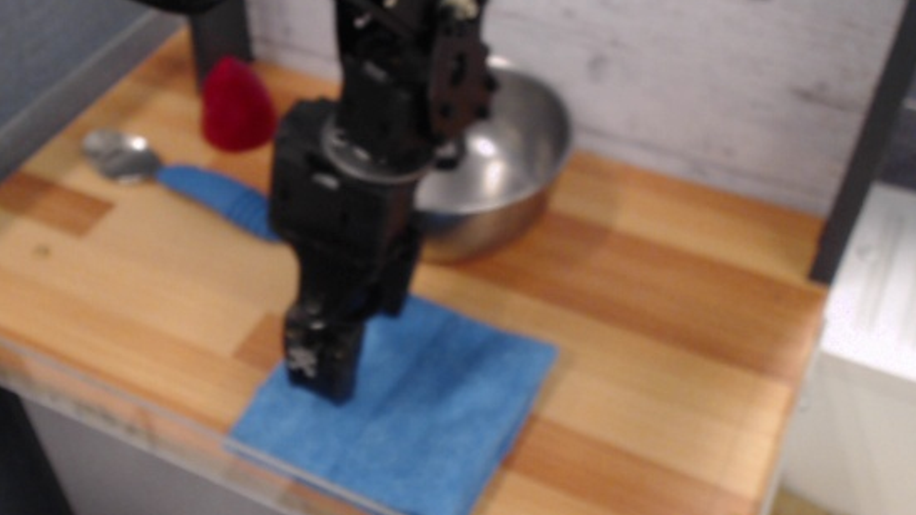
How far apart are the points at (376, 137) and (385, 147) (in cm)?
0.4
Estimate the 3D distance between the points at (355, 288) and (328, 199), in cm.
3.4
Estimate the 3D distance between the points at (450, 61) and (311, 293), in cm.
9.8
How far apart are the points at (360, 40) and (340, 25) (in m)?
0.016
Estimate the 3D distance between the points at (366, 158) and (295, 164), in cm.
2.9
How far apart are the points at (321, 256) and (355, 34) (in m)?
0.083
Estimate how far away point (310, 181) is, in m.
0.366
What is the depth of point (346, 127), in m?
0.353
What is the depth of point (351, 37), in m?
0.344
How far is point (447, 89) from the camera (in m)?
0.328
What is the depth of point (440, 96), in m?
0.327
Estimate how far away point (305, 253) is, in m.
0.377
